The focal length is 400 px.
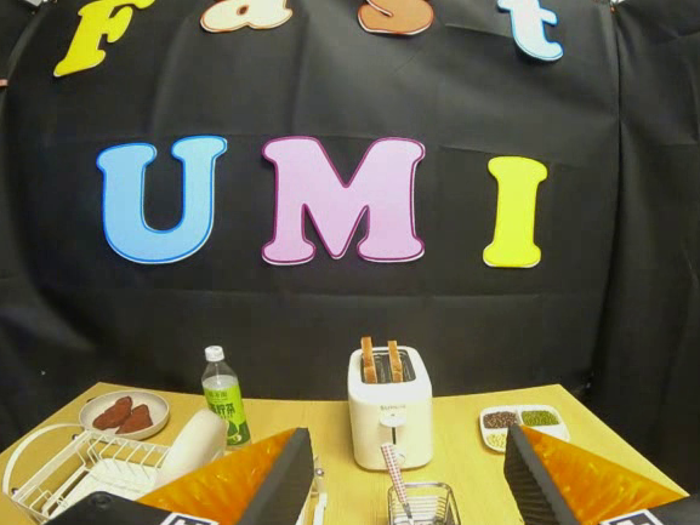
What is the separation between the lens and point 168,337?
2.749 feet

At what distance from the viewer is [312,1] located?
2.552ft

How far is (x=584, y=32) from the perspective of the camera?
0.83 meters

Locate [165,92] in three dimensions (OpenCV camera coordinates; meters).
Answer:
(-0.448, -0.448, 0.777)

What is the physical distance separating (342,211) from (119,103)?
0.64 metres

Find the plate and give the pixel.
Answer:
(191, 448)

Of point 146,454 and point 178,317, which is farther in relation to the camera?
point 178,317

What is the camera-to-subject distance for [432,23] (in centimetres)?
81.1

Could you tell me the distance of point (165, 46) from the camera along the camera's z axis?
0.76m

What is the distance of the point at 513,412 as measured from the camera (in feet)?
2.09

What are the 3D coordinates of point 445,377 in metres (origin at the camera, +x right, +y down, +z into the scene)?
(0.222, 0.317, 0.893)

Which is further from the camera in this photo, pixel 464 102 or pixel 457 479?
pixel 464 102

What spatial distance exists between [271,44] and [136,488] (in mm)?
1028

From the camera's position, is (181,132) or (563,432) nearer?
(563,432)

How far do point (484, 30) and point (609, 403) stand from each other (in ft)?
4.01

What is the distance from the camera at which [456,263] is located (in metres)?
0.87

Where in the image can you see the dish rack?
(81, 464)

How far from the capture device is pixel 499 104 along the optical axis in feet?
2.76

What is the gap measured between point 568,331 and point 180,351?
968mm
